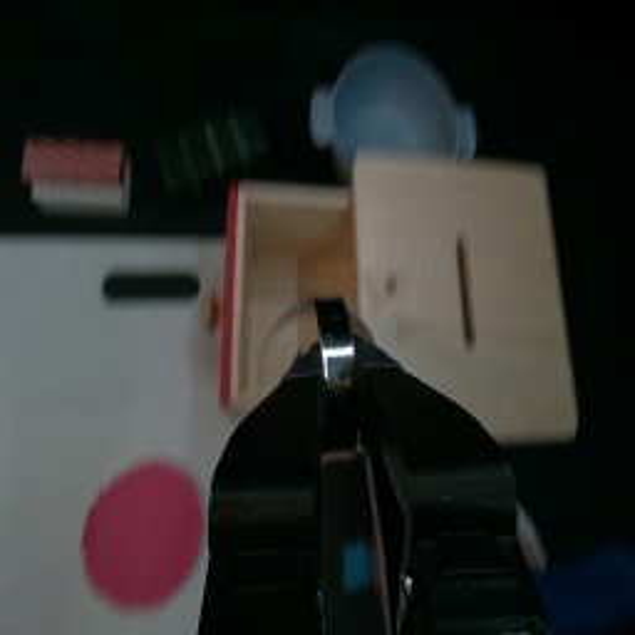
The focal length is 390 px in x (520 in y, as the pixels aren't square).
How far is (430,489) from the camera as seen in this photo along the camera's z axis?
0.234 feet

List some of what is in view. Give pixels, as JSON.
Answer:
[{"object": "blue-grey bowl", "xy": [398, 102]}]

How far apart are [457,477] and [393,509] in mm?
40

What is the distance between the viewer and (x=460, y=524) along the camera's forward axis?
7.1cm

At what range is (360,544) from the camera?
1.006ft

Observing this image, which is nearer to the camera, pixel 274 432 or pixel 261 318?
pixel 274 432

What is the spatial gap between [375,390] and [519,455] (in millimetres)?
334

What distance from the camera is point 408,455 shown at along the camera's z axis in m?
0.078

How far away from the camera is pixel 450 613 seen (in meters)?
0.064

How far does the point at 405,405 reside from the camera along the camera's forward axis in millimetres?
93

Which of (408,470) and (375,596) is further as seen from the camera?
(375,596)

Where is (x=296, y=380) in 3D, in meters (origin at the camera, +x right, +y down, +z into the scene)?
(-0.005, 0.013, 0.108)

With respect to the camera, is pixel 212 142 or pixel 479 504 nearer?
pixel 479 504

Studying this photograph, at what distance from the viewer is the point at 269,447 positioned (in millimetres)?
81

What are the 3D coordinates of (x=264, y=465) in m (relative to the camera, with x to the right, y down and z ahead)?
(-0.010, 0.022, 0.076)

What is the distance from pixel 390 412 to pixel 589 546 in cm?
38.6

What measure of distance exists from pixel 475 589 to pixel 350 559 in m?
0.261

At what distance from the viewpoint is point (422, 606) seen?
0.072m
